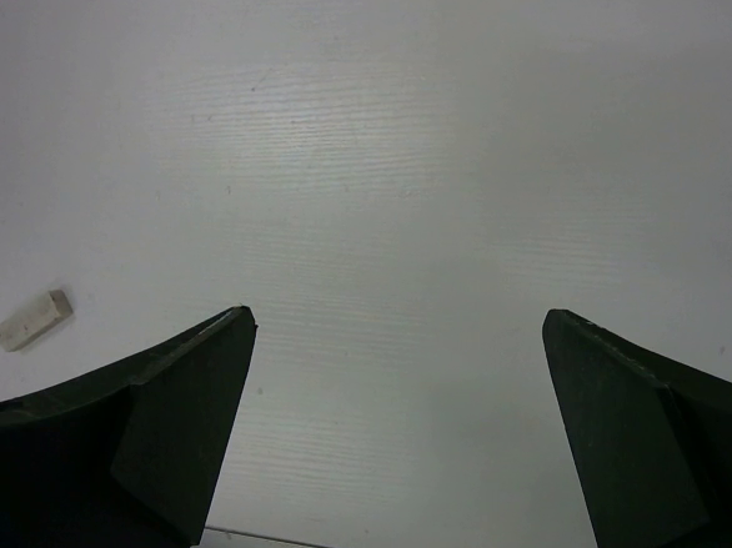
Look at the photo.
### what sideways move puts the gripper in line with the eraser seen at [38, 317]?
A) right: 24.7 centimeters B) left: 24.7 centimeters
B)

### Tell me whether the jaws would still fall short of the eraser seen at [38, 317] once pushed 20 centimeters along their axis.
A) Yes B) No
B)

